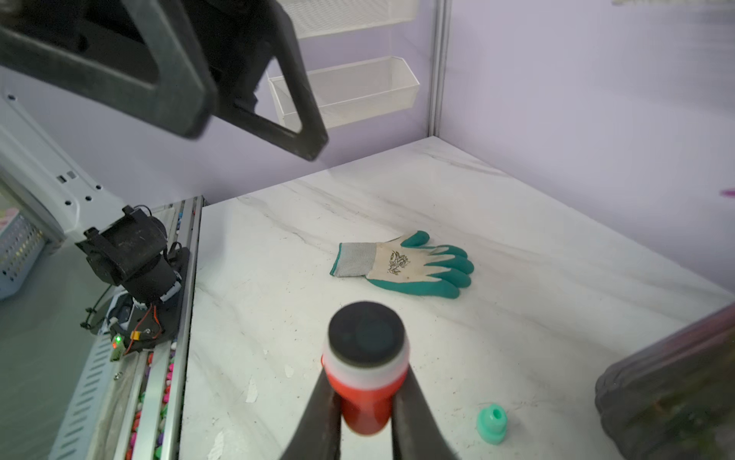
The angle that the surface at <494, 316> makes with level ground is 0°.
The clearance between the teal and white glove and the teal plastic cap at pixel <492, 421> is 14.1cm.
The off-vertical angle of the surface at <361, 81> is 9°.
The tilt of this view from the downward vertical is 50°.
